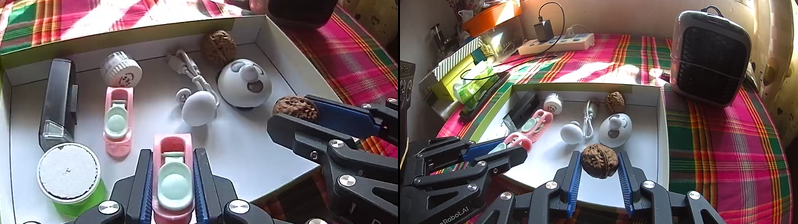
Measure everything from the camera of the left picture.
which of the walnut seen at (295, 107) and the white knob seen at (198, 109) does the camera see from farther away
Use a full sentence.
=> Of the walnut seen at (295, 107) and the white knob seen at (198, 109), the one sitting further away is the white knob.
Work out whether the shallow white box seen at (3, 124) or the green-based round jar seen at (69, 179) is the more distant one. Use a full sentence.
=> Of the shallow white box seen at (3, 124) and the green-based round jar seen at (69, 179), the camera is farther from the shallow white box.
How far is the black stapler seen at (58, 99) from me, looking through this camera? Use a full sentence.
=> The camera is separated from the black stapler seen at (58, 99) by 153 mm.
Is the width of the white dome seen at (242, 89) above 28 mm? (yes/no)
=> Yes
